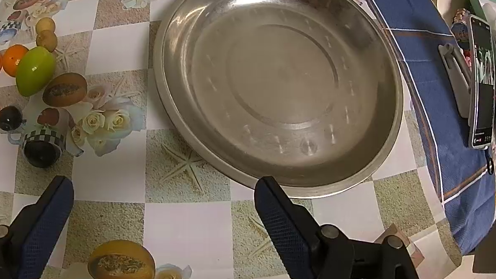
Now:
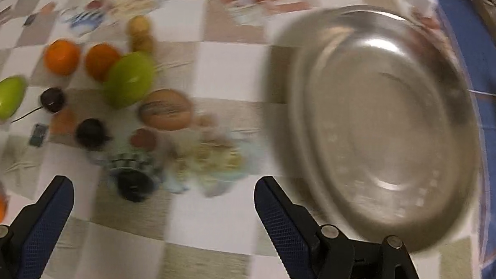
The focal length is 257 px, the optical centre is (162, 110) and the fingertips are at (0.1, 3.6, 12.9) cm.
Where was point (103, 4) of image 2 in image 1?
[21, 14]
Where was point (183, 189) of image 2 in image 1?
[80, 152]
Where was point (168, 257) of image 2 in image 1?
[74, 212]
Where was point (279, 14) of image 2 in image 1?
out of view
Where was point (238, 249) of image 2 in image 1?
[132, 198]
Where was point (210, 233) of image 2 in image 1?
[105, 187]
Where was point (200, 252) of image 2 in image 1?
[100, 205]
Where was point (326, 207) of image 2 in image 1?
[208, 153]
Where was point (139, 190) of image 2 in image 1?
[47, 159]
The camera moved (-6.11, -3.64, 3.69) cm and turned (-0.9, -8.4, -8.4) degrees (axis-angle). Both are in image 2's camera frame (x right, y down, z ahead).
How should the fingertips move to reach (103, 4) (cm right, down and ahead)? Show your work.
In image 1: (21, 14)
Lens distortion: too large to triangulate
Estimated depth ≈ 30.9 cm
Right of the camera ≈ -7.7 cm
Down from the camera ≈ -13.8 cm
From the fingertips = (right, down, depth) - fingertips = (-7.7, -13.8, 30.9) - (0.1, 3.6, 12.9) = (-7.8, -17.4, 18.0) cm
Is that point where the fingertips would close? no
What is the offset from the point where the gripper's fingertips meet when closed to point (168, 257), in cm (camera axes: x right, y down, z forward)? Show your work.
In image 1: (74, 212)
Lens distortion: too large to triangulate
Estimated depth ≈ 17.2 cm
Right of the camera ≈ 0.4 cm
Down from the camera ≈ 11.1 cm
From the fingertips = (right, down, depth) - fingertips = (0.4, 11.1, 17.2) - (0.1, 3.6, 12.9) = (0.3, 7.5, 4.3) cm
Is that point where the fingertips would close? no
